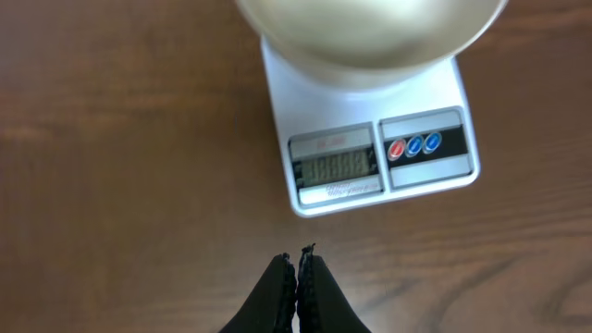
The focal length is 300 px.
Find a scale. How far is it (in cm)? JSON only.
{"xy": [379, 143], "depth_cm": 23.6}
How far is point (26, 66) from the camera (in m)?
0.27
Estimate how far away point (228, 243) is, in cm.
24.4
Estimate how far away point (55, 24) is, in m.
0.28
